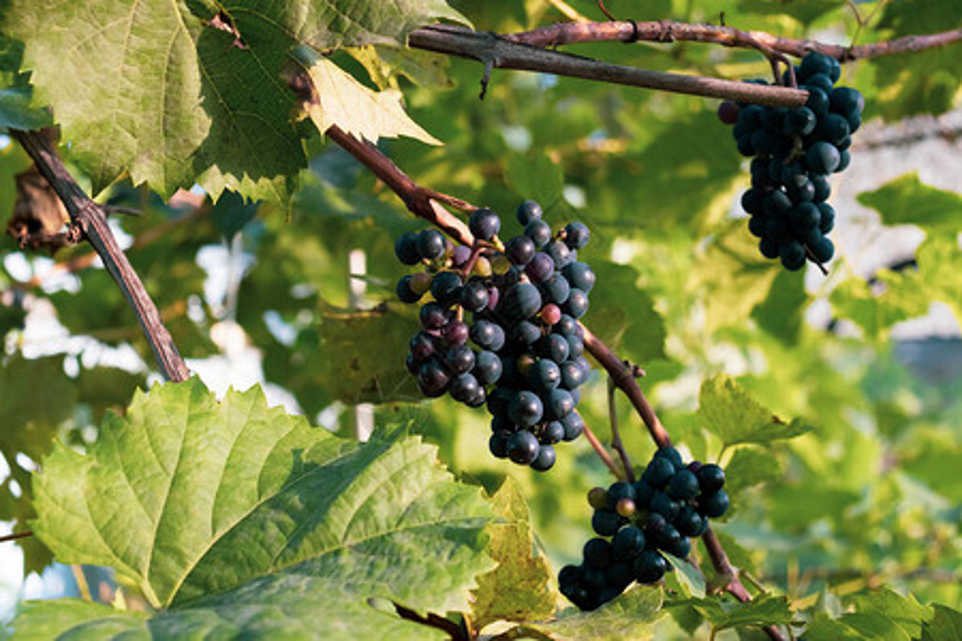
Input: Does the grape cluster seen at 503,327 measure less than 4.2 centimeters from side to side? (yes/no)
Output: no
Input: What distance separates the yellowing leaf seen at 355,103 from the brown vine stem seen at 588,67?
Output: approx. 9.9 centimeters
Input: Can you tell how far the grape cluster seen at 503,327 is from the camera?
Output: approx. 65.7 centimeters
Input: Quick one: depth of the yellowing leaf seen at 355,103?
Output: approx. 63.9 centimeters
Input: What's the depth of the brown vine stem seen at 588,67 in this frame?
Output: approx. 64.3 centimeters
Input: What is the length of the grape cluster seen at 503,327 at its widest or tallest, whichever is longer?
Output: approx. 11.3 centimeters
